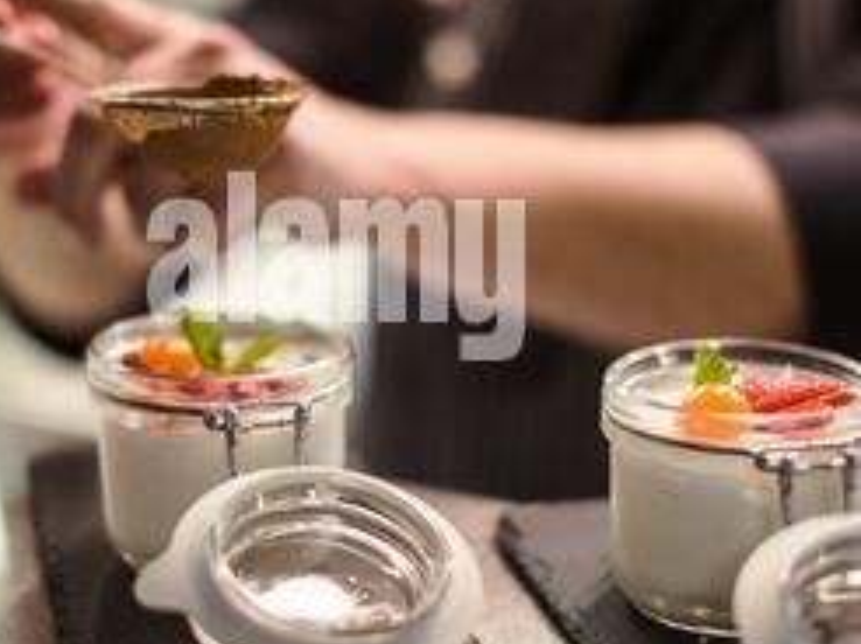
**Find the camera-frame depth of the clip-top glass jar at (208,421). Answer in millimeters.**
Around 913 mm

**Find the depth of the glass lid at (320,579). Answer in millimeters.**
Around 857 mm

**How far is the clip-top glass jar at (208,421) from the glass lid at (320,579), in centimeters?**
Around 8 cm

